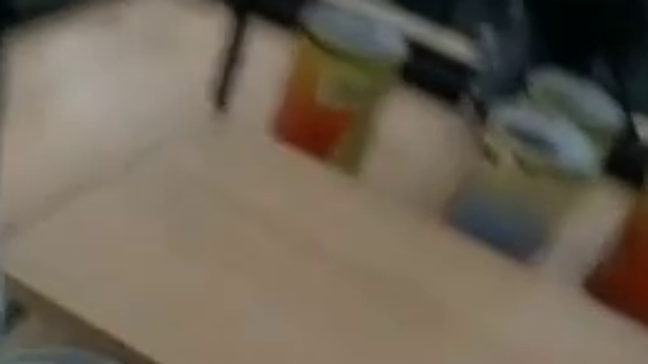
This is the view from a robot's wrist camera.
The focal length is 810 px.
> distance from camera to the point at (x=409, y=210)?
About 0.431 m.
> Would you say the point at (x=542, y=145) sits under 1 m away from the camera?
Yep
